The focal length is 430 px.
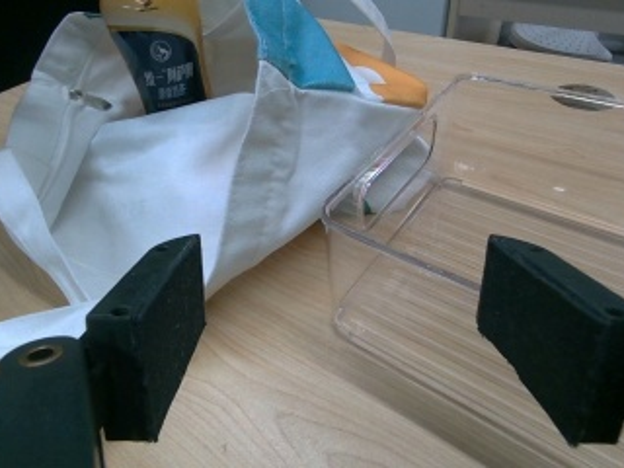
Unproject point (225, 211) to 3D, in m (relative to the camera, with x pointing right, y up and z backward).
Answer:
(-0.040, 0.010, -0.195)

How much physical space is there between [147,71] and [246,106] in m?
0.068

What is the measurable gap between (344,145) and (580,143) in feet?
0.725

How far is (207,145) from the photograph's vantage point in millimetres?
265

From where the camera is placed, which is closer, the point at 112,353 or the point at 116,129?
the point at 112,353

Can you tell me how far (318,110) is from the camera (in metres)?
0.214

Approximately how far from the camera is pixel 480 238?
264 mm

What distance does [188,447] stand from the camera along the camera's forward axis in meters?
0.184

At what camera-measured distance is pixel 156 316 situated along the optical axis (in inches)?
2.88

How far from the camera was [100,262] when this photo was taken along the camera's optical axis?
0.869 feet

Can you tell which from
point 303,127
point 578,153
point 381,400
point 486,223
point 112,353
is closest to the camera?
point 112,353

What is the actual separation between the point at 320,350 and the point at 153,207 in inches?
5.32

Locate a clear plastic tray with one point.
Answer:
(527, 195)

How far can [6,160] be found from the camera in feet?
0.769

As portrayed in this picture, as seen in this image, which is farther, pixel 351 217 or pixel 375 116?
pixel 375 116

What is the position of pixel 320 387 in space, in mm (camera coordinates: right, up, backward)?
(4, -72, -200)

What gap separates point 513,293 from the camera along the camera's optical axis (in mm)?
89

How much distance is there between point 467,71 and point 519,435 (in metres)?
0.368
